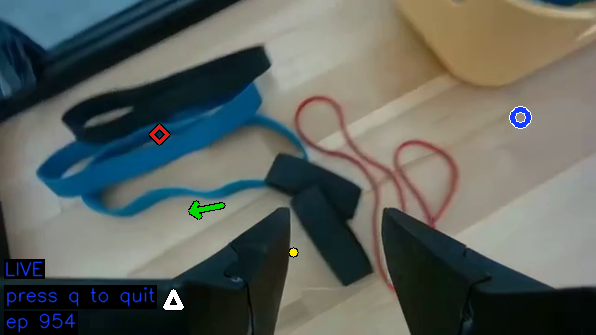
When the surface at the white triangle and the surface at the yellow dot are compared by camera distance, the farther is the surface at the yellow dot.
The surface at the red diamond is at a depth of 200 millimeters.
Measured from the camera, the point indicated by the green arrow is 195 millimeters away.
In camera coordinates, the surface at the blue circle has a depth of 196 millimeters.
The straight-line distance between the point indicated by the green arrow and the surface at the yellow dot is 72 millimeters.
